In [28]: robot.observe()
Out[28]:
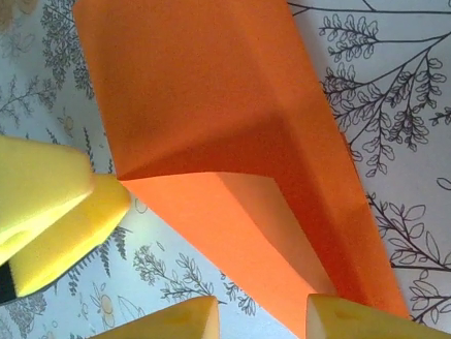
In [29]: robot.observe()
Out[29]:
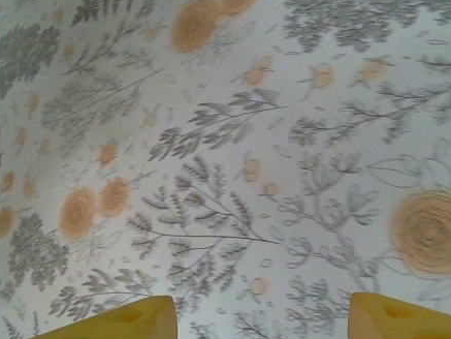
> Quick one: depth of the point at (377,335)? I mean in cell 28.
That's 2.7 in.
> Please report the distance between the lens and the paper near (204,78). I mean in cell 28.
About 5.9 in from the camera.
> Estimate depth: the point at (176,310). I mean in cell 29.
It's roughly 9.9 in from the lens.
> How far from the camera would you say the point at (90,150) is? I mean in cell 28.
8.5 in.
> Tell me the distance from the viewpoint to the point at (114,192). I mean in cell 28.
7.2 in, roughly.
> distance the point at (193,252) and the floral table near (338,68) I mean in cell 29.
Approximately 5.6 in.
